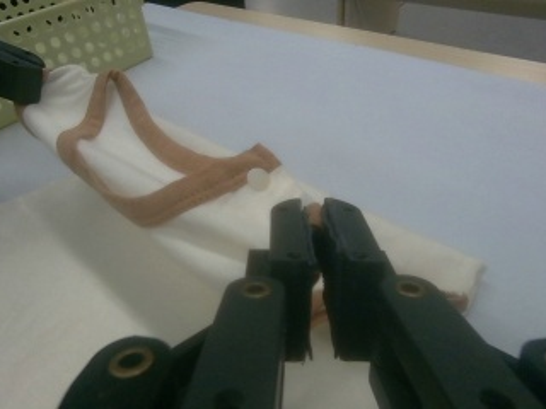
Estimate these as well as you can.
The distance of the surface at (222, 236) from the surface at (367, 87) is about 25.1 centimeters.
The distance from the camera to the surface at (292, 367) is 16.6 centimeters.
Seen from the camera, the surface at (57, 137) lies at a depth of 19.2 centimeters.
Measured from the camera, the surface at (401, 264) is 19.6 centimeters away.
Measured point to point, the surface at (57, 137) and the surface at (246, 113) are 17.3 centimeters apart.
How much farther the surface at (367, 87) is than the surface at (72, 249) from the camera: 11.6 centimeters.
